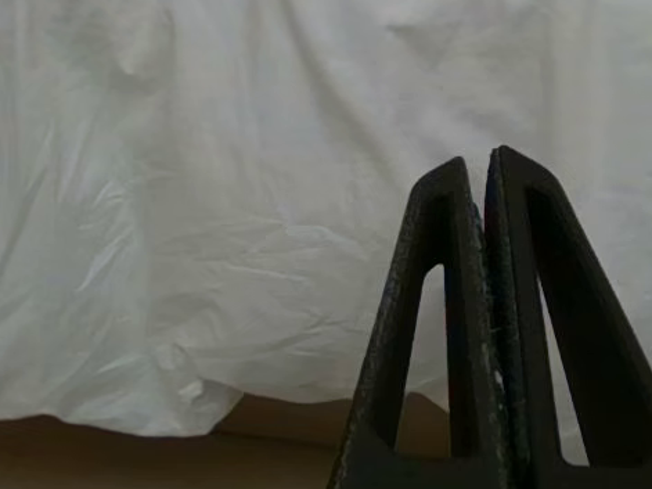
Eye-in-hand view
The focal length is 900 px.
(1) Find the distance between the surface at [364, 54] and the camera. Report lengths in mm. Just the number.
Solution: 496
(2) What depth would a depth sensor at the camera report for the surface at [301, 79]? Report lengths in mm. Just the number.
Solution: 513
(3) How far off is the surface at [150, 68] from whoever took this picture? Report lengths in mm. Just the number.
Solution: 561
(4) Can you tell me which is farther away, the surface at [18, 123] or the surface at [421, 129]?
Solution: surface at [18, 123]
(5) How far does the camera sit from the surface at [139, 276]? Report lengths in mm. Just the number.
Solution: 614
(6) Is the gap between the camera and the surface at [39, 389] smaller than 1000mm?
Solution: Yes
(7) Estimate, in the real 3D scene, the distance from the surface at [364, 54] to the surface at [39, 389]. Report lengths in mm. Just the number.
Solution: 340
